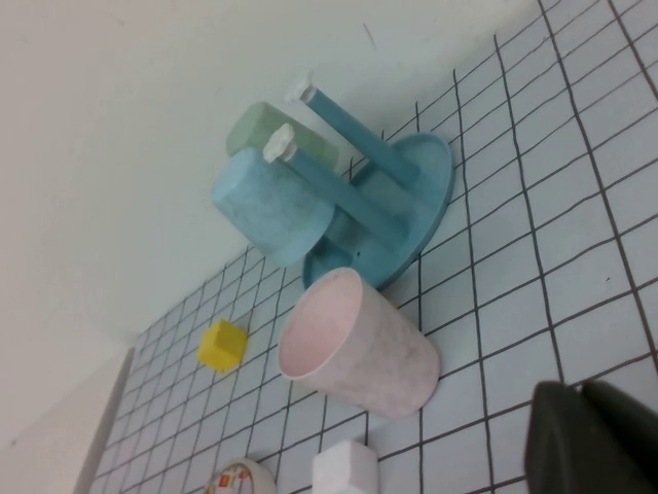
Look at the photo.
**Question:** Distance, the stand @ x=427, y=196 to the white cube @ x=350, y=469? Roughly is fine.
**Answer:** It's about 26 centimeters.

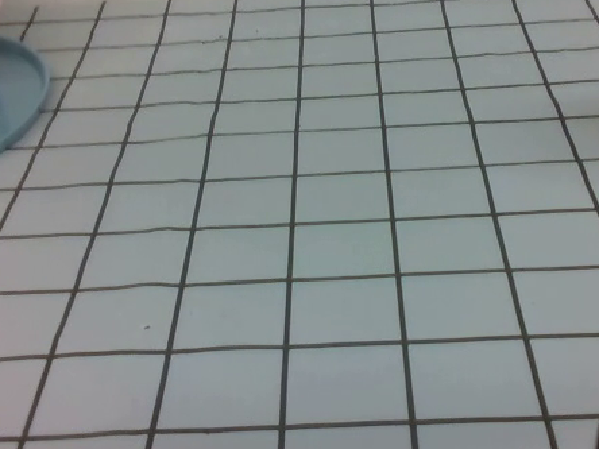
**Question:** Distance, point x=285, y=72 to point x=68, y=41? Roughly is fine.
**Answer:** It's about 17 centimeters.

